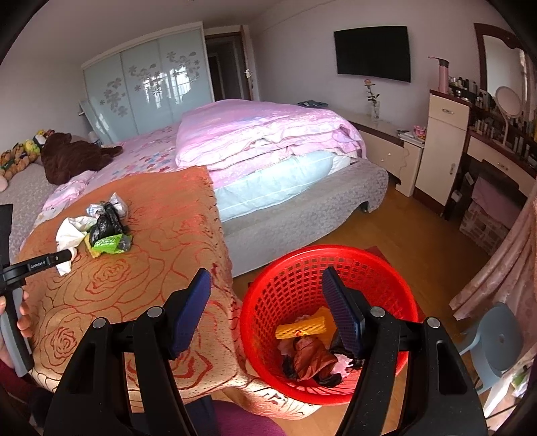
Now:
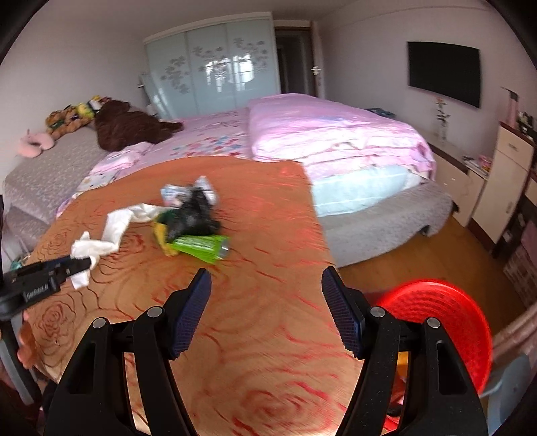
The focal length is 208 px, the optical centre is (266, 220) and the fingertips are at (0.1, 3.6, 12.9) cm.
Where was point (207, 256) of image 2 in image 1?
[113, 250]
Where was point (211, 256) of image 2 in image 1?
[115, 250]
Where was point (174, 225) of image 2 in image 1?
[93, 232]
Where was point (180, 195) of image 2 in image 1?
[98, 210]
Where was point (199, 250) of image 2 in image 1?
[107, 246]
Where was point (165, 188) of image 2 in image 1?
[89, 207]
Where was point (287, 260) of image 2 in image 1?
[171, 245]
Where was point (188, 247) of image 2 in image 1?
[102, 246]
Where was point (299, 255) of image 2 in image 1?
[180, 240]
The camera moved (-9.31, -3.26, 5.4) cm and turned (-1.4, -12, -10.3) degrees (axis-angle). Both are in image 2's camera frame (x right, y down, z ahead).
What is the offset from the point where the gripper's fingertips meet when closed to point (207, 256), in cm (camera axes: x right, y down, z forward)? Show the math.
In image 1: (113, 250)
Lens distortion: too large to triangulate
Depth by eye ≈ 18.1 cm
Right of the camera ≈ -5.3 cm
Down from the camera ≈ 3.2 cm
From the fingertips = (right, down, depth) - fingertips = (-5.3, 3.2, 18.1) - (0.1, 3.6, 12.9) = (-5.4, -0.4, 5.2) cm
If I closed now, would that point be between the fingertips? no
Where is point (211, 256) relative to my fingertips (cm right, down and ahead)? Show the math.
In image 1: (115, 250)
Lens distortion: too large to triangulate
Depth by eye ≈ 18.0 cm
Right of the camera ≈ -5.0 cm
Down from the camera ≈ 3.2 cm
From the fingertips = (right, down, depth) - fingertips = (-5.0, 3.2, 18.0) - (0.1, 3.6, 12.9) = (-5.1, -0.4, 5.1) cm
If I closed now, would that point be between the fingertips? no
